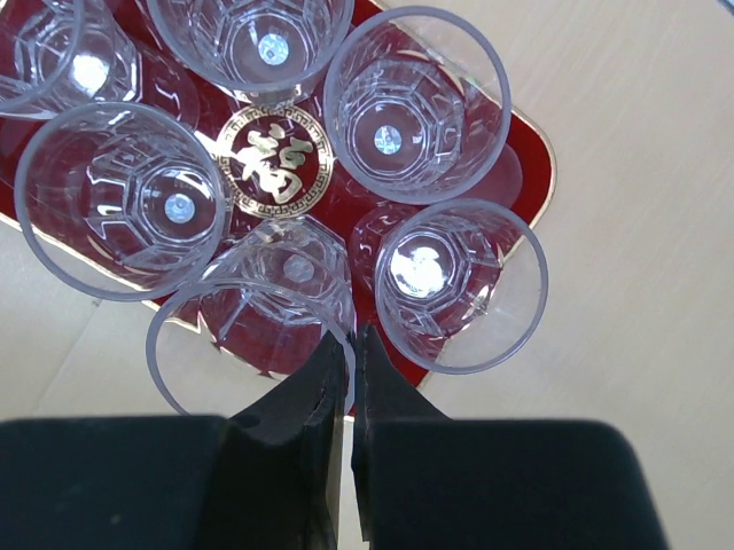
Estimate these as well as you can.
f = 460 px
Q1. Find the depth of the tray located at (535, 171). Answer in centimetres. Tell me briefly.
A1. Looking through the camera, the tray located at (535, 171) is about 21.9 centimetres away.

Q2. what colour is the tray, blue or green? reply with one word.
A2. red

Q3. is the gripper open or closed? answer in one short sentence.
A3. the gripper looks closed or very nearly closed.

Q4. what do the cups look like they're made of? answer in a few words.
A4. clear glass or plastic

